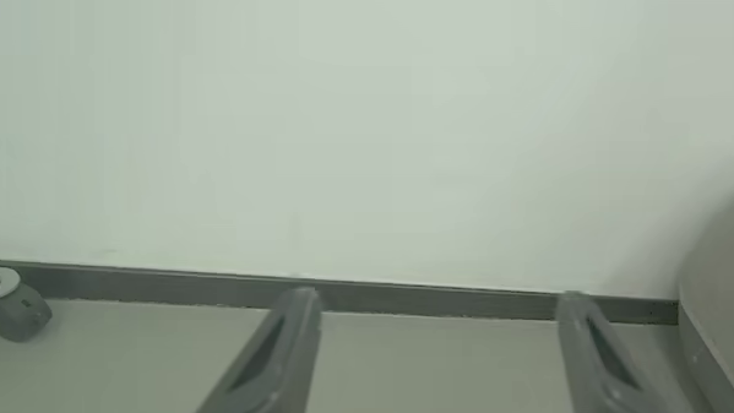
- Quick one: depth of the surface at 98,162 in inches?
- about 25.2 inches
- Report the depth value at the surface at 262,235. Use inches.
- about 27.6 inches
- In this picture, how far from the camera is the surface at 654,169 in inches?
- about 26.6 inches
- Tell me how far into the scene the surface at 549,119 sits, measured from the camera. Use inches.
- about 25.0 inches
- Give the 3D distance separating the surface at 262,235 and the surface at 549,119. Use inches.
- about 13.5 inches
